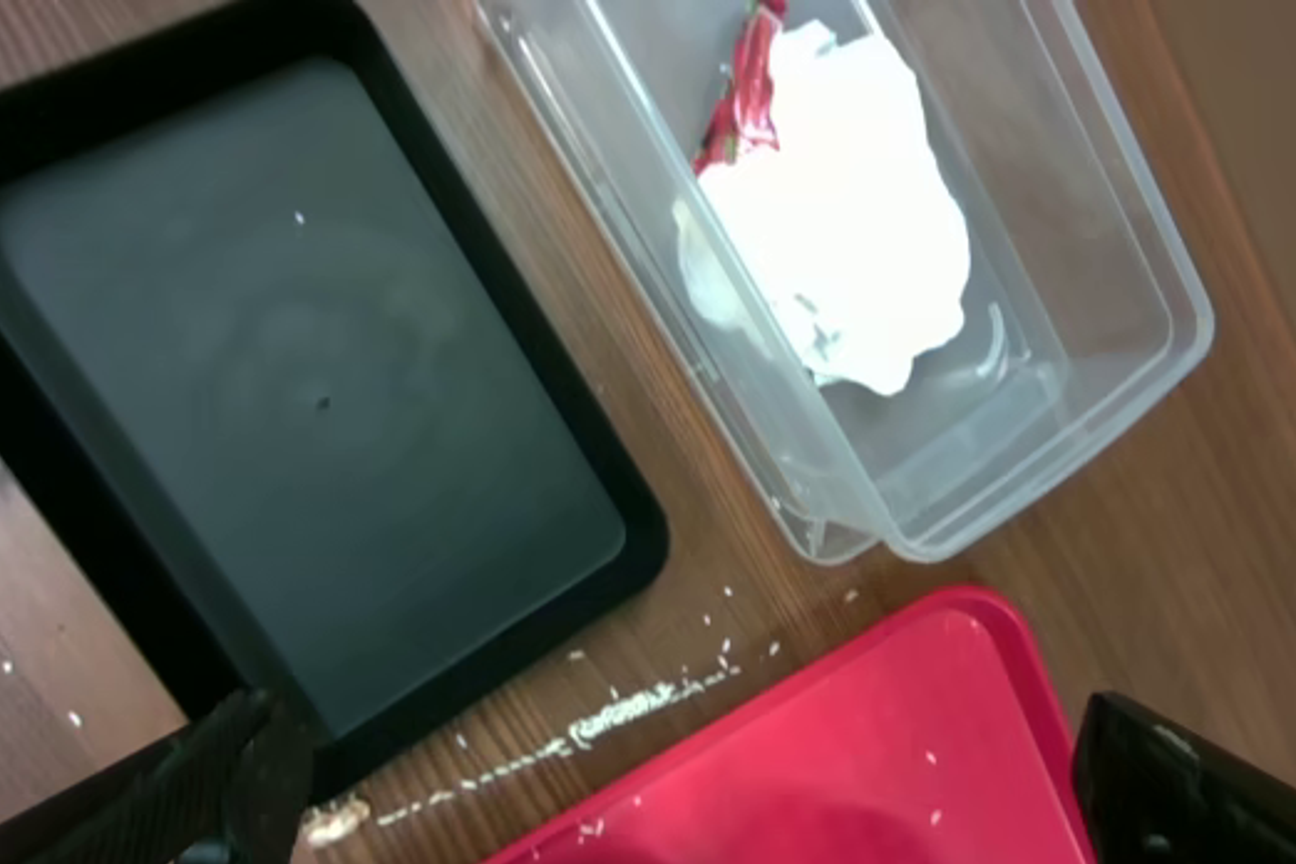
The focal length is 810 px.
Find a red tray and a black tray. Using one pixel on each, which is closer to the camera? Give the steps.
Red tray: pixel (880, 780), depth ≈ 40.6 cm
Black tray: pixel (324, 468), depth ≈ 33.2 cm
Depths: 33.2 < 40.6
Answer: black tray
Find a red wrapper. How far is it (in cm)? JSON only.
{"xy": [743, 132], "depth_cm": 36.2}
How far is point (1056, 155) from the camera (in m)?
0.367
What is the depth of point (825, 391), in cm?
39.6
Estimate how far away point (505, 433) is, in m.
0.354
